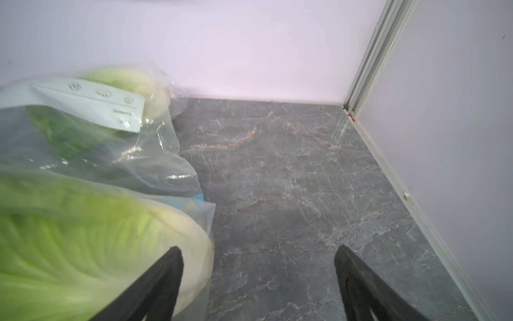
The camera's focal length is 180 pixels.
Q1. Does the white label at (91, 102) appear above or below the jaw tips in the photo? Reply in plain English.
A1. The white label at (91, 102) appears above the jaw tips in the photo.

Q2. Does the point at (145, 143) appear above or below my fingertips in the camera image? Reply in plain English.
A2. The point at (145, 143) appears above the fingertips in the camera image.

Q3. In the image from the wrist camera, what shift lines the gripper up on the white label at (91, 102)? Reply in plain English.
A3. For a straight-on approach to the white label at (91, 102), shift the end effector 19.9 centimetres left and 4.6 centimetres up.

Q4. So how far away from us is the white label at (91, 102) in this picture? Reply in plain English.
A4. Along the camera's viewing axis, the white label at (91, 102) is 21.3 centimetres out.

